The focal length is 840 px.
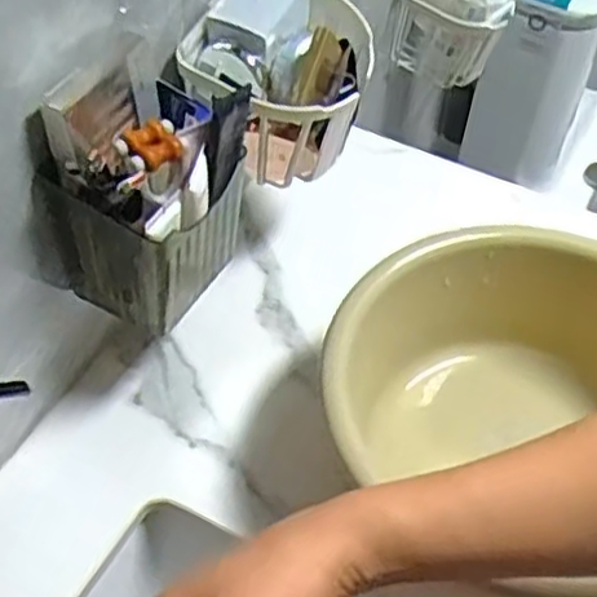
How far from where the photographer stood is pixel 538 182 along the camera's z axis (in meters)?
1.42

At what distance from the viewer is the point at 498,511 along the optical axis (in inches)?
13.51

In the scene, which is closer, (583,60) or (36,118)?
(36,118)

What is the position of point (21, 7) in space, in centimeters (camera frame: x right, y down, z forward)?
(-14.8, -15.5, 45.9)

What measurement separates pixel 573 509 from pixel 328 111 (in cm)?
34.8

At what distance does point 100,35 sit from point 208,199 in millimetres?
118

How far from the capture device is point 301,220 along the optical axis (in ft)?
3.05

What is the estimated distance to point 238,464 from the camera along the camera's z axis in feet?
2.00

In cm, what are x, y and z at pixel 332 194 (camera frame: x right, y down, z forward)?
(3.7, -11.2, 90.7)

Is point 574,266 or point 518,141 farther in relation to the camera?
point 518,141

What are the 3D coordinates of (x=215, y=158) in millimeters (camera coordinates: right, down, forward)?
(-52, -88, 532)

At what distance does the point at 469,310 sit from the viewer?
25.86 inches

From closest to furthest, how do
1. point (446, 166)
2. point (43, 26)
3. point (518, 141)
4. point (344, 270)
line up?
point (43, 26) < point (446, 166) < point (344, 270) < point (518, 141)

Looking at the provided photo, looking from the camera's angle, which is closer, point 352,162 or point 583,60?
point 352,162

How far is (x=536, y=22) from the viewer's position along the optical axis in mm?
1156

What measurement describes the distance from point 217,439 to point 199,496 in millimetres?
48

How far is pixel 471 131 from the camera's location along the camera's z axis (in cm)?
134.0

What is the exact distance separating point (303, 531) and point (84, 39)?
327 millimetres

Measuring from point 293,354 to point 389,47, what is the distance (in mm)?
491

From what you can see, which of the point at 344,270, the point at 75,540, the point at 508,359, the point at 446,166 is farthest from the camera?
the point at 344,270

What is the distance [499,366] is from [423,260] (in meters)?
0.11

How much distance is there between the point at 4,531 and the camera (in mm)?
568

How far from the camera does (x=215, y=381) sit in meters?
0.66
